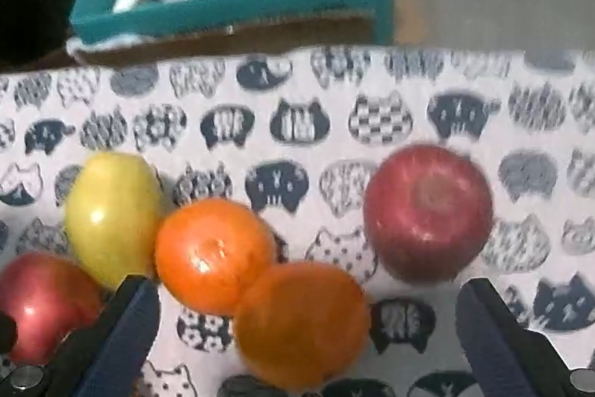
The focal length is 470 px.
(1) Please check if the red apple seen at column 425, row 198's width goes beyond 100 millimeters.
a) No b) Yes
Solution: a
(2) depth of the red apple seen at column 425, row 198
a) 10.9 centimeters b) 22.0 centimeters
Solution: b
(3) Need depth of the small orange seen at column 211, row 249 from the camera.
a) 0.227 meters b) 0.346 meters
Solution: a
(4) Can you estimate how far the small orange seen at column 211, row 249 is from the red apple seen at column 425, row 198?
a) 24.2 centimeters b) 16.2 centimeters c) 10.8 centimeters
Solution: c
